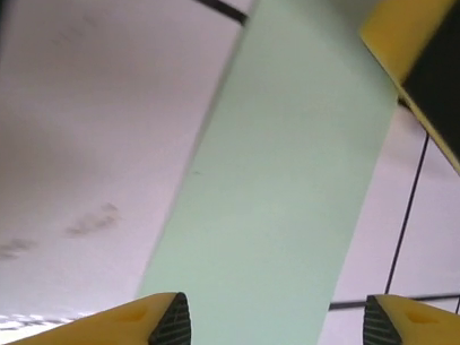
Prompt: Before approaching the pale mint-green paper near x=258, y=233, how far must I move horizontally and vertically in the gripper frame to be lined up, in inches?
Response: left: 0.2 inches / down: 1.1 inches

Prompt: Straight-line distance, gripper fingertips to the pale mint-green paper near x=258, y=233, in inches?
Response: approx. 2.8 inches

